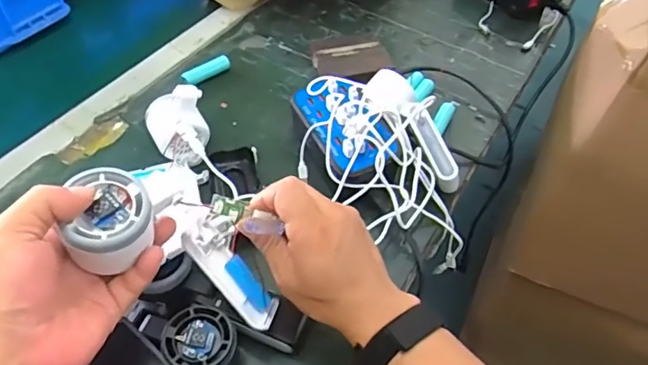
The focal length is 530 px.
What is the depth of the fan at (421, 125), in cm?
59.5
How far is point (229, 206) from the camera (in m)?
0.399
